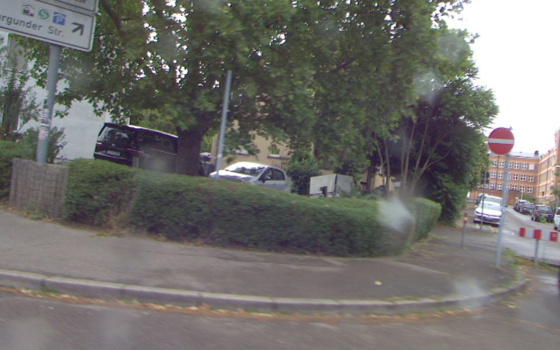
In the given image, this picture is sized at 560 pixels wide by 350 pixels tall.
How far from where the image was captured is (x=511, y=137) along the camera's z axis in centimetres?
1030

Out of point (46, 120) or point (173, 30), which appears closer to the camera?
point (173, 30)

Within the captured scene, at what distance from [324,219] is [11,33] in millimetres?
6301

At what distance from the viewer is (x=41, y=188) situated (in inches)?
341

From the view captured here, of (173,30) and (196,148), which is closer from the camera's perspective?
(173,30)

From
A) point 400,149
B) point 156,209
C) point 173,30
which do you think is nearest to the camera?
point 156,209

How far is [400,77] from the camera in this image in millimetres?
10753

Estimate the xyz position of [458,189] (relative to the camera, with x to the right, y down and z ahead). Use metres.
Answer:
(8.93, 0.68, 24.62)

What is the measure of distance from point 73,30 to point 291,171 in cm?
2021

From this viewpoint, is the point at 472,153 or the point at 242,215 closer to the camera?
the point at 242,215

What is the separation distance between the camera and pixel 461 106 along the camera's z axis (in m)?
22.6

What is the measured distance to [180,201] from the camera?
8.11 meters

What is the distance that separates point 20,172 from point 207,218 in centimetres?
357

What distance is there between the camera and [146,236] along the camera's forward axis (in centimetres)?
819

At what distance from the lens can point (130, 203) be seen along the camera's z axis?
27.1 feet

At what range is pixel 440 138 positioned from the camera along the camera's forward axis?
82.0ft

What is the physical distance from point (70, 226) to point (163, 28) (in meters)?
3.58

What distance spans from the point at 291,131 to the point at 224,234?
13.6 feet

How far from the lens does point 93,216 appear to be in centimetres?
836

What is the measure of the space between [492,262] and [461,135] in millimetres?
13312

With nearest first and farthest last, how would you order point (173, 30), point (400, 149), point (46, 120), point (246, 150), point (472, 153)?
point (173, 30), point (246, 150), point (46, 120), point (472, 153), point (400, 149)

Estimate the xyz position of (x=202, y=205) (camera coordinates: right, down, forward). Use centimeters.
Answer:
(-122, 47, 808)

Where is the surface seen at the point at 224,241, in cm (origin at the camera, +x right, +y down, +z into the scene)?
(-91, 105, 835)
